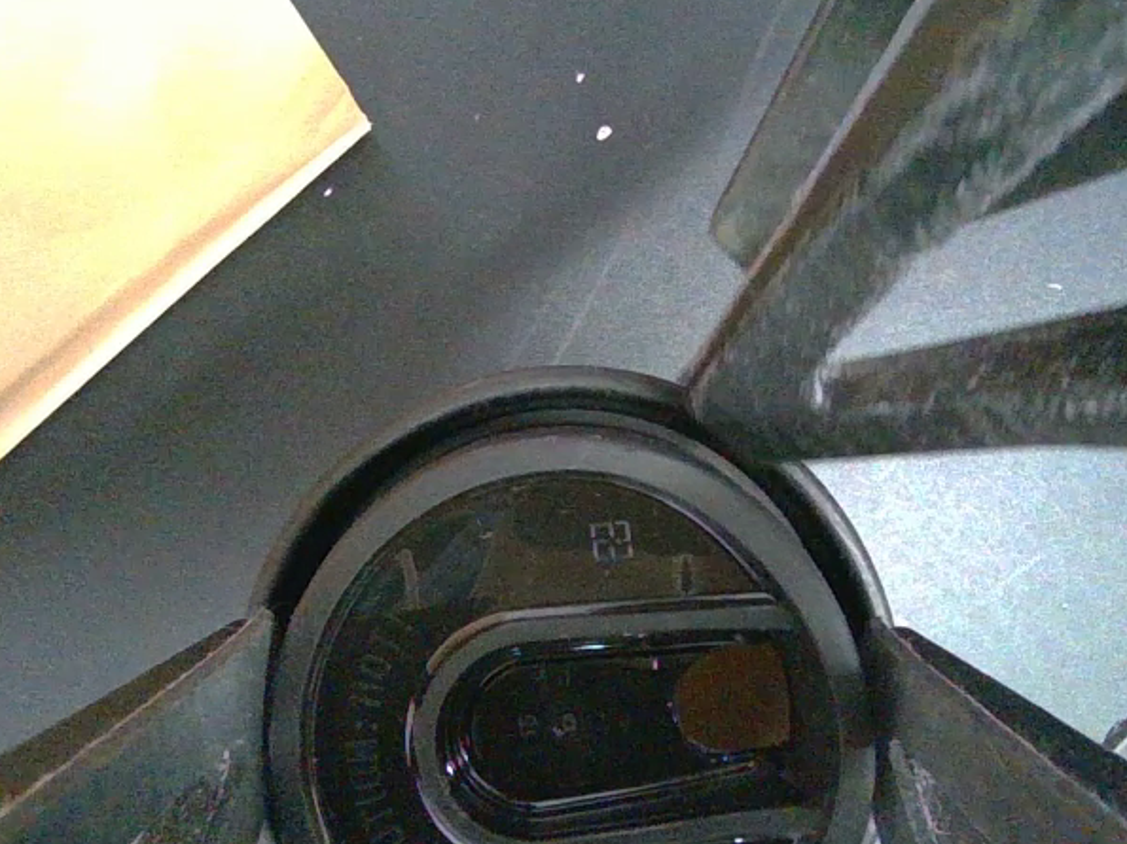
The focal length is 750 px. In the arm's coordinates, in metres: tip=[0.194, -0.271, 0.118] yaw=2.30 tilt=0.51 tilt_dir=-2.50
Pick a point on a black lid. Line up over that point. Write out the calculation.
Black lid: pixel (567, 687)
Spot straight below the gripper: (574, 663)
Error right in the image ≈ -0.001 m
Error up in the image ≈ -0.001 m
Image right, in the arm's axes = (cos(yaw), sin(yaw)) = (cos(2.30), sin(2.30)) = (-0.666, 0.746)
Image up, in the arm's axes = (-sin(yaw), cos(yaw)) = (-0.746, -0.666)
Move = error right · image right + error up · image up = -0.001 · (-0.666, 0.746) + (-0.001) · (-0.746, -0.666) = (0.001, 0.000) m
Target = tip + move = (0.194, -0.271) + (0.001, 0.000) = (0.195, -0.271) m
Length of the move = √(0.001² + 0.000²) = 0.001 m
Lined up already (within 0.02 m)? 0.001 < 0.02, so yes
